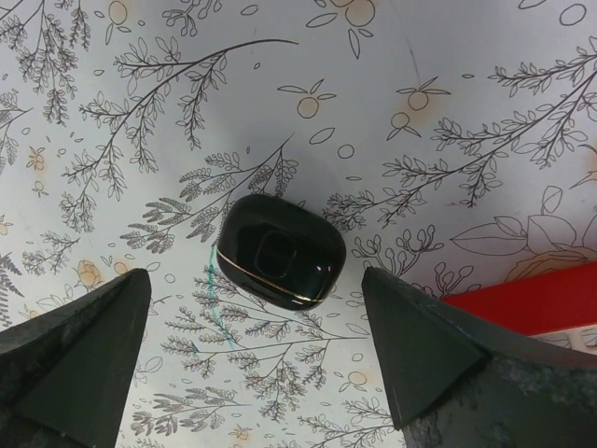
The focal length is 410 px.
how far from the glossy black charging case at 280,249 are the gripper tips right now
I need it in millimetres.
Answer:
18 millimetres from the fingertips.
